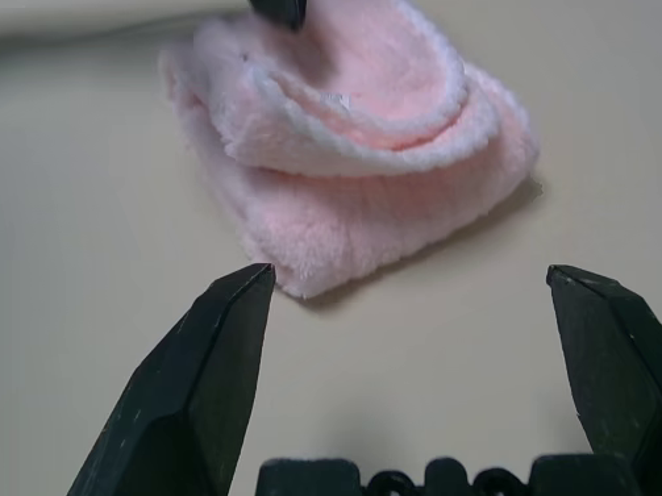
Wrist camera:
The photo places the folded towel at (349,159) at a depth of 18.7 cm.
Measured from the camera, point (595,346) is 9.6 cm away.
The camera is separated from point (54,444) by 16.8 cm.
In this image, the depth of point (507,447) is roughly 16.0 cm.
Comparing point (508,454) and point (183,321), the smaller distance from the camera belongs to point (183,321).
